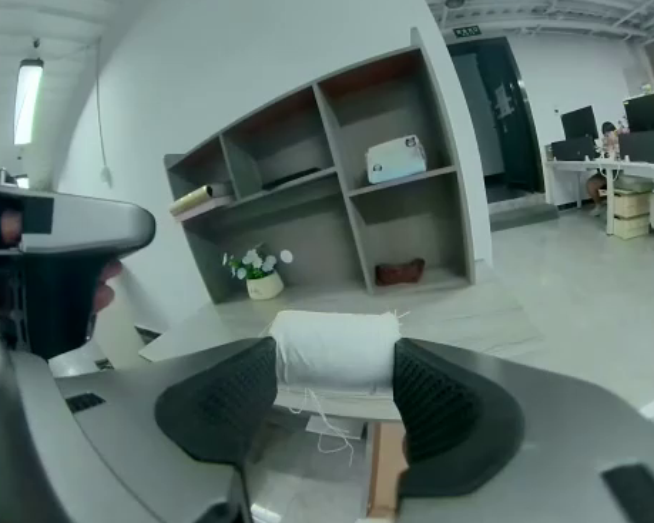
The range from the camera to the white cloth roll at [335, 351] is 9.8 cm.
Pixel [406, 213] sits 54.1 cm from the camera.
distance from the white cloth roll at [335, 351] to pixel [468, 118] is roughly 59.4 cm
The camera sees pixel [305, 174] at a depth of 48.3 cm.
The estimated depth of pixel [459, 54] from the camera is 196.0 cm.
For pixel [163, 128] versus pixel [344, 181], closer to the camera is pixel [344, 181].
